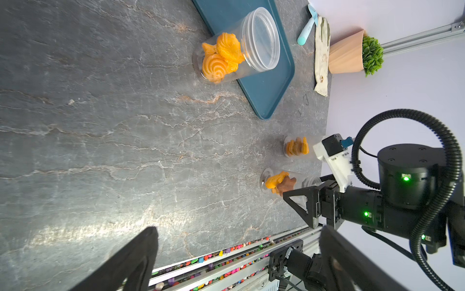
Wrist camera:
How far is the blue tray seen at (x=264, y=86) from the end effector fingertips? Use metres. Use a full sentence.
The blue tray is located 0.346 m from the end effector's fingertips.
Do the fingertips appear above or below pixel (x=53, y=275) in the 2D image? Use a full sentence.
In the 2D image, the fingertips are above pixel (x=53, y=275).
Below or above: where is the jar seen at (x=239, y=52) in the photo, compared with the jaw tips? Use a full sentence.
In the photo, the jar seen at (x=239, y=52) is above the jaw tips.
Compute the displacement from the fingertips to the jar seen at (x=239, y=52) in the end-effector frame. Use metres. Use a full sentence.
The hand-frame displacement from the fingertips to the jar seen at (x=239, y=52) is 0.007 m to the right, 0.090 m up and 0.174 m forward.
